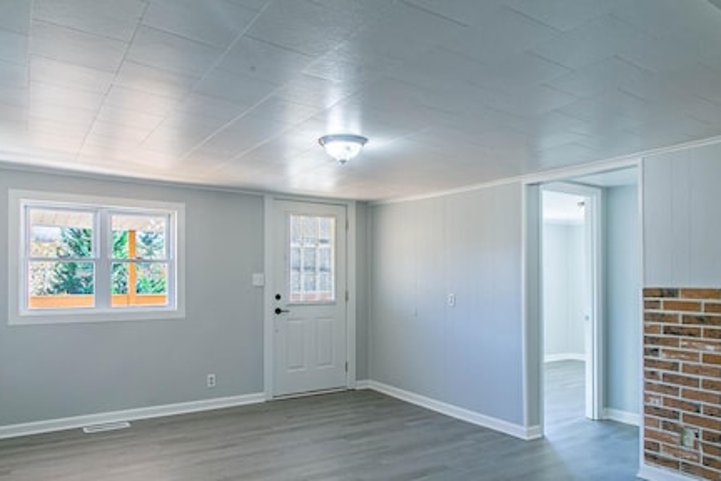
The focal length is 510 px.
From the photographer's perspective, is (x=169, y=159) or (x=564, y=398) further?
(x=564, y=398)

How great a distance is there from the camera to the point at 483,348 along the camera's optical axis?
190 inches

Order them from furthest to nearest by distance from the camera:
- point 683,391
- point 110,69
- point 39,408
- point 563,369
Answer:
1. point 563,369
2. point 39,408
3. point 683,391
4. point 110,69

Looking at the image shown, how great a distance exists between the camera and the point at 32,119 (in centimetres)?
295

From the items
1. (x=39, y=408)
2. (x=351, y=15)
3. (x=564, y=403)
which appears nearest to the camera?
(x=351, y=15)

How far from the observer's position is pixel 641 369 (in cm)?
372

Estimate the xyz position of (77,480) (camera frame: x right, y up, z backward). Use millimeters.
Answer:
(-1896, -1606, -3253)

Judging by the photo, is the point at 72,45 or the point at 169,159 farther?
the point at 169,159

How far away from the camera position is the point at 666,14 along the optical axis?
181 centimetres

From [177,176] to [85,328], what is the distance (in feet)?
5.24

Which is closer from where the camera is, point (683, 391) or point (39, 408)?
point (683, 391)

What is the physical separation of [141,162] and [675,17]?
358cm

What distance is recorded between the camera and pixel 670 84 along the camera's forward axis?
244 cm

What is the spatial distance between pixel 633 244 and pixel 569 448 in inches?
82.6

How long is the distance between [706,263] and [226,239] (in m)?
4.11

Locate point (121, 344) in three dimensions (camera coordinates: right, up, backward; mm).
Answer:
(-2235, -978, -4636)

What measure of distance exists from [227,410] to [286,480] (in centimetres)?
192

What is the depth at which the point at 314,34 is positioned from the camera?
1.92 meters

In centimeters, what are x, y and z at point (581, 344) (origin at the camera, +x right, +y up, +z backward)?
(361, -173, -849)

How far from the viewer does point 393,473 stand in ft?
11.4

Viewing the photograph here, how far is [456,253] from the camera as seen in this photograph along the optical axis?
16.9 feet

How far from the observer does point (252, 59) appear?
212 centimetres

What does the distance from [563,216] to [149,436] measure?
6.44m
